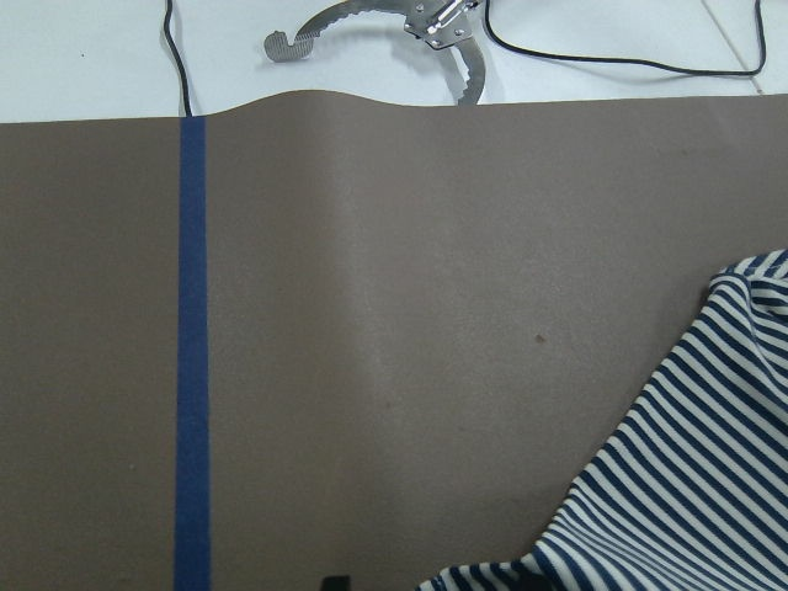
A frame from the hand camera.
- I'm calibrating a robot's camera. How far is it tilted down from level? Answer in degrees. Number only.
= 61
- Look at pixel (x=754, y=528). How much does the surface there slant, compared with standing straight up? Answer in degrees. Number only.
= 88
